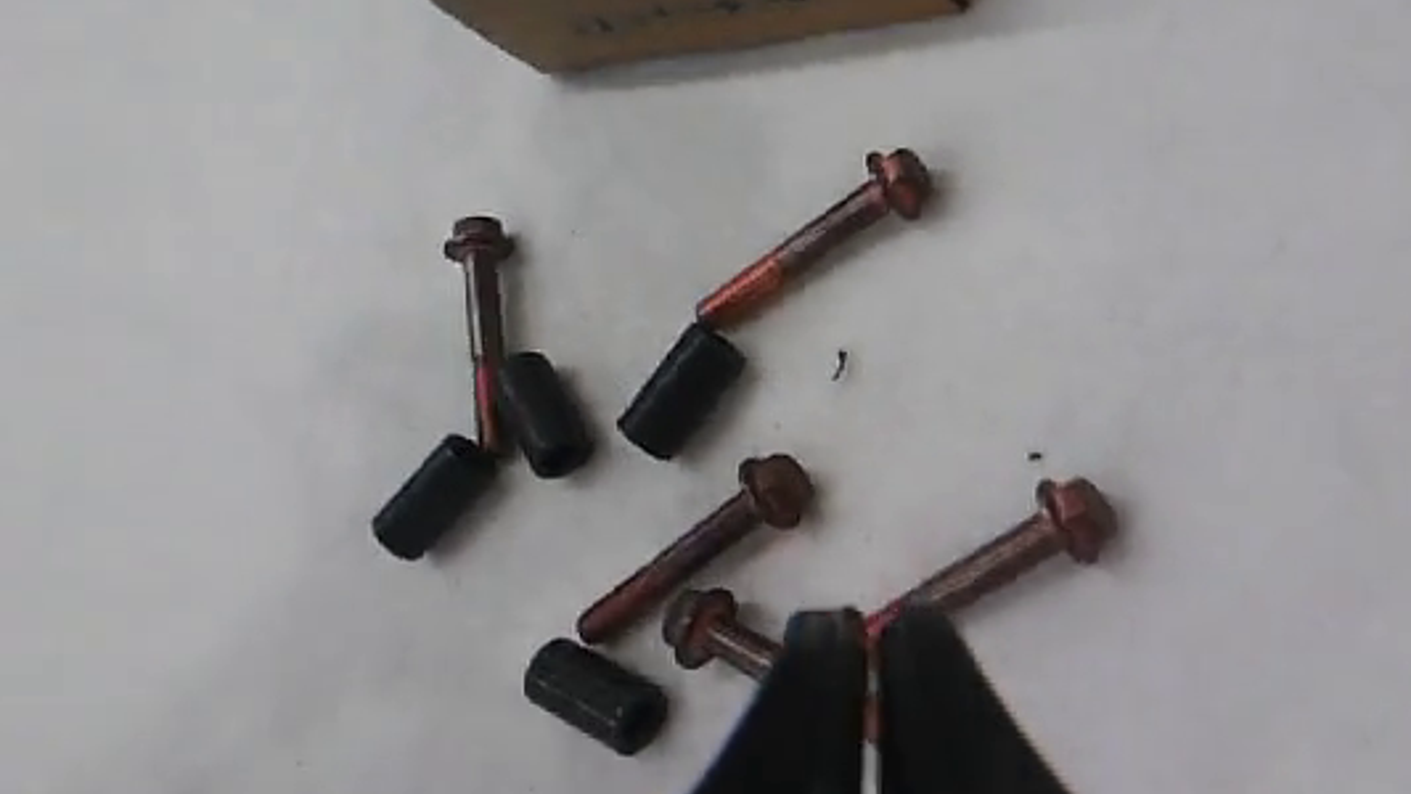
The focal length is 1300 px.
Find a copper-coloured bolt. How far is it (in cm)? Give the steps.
Pixel: (480, 244)
Opposite edges: (479, 218), (479, 440)
Size in pixels = 440 - 218 = 222 px
Physical size ~ 6.6 cm
Depth = focal length * physical size / size in pixels = 1300 * 6.6 / 222 = 38.6 cm
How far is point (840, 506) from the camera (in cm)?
31.3
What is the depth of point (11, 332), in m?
0.509
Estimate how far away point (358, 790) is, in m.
0.360
